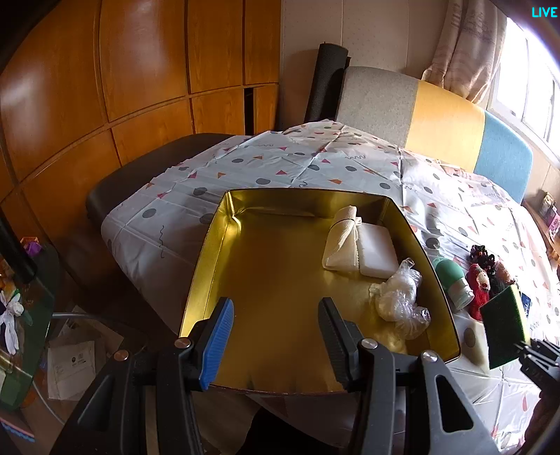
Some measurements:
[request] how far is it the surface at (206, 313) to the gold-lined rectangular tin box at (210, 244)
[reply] 3.3 in
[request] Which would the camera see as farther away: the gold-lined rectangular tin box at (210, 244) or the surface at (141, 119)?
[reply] the surface at (141, 119)
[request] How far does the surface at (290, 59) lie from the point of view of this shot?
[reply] 40.7 in
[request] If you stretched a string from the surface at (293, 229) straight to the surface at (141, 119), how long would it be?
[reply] 29.1 in
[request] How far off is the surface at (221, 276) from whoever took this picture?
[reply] 10.8 in
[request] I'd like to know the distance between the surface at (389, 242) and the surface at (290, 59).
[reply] 56.4 in
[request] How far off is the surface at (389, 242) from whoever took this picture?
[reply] 11.5 in
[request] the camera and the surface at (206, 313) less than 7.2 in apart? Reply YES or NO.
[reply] NO
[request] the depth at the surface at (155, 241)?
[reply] 12.5 in
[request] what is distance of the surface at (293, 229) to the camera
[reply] 13.2 in
